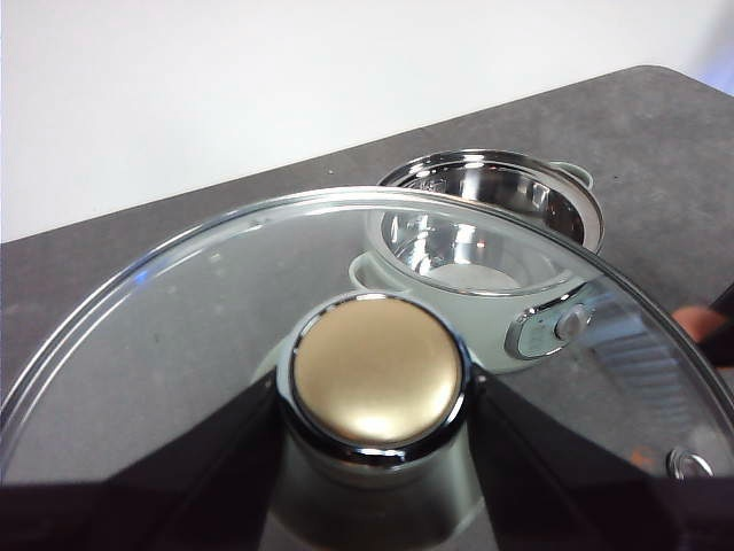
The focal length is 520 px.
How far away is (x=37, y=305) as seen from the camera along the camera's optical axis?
0.653 meters

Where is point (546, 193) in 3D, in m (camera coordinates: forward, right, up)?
(0.583, 0.191, 0.093)

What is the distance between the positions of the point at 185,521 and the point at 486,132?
2.949 feet

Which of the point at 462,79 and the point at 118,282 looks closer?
the point at 118,282

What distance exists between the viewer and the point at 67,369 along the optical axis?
17.1 centimetres

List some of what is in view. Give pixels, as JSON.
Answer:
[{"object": "lid", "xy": [173, 343]}]

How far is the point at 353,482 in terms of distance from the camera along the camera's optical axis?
0.351 feet

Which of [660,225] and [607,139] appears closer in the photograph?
[660,225]

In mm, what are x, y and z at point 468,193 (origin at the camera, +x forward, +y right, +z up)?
(624, 111, 99)

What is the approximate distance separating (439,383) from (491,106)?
0.952 meters

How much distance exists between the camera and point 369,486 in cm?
10.7

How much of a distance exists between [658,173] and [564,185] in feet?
1.038

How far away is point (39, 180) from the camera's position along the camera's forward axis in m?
0.715

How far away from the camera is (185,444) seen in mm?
90

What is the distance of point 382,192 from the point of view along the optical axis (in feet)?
0.724

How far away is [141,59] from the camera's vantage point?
0.668m

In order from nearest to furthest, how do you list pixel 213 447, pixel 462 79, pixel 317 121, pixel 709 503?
pixel 709 503, pixel 213 447, pixel 317 121, pixel 462 79

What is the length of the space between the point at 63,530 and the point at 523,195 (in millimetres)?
600
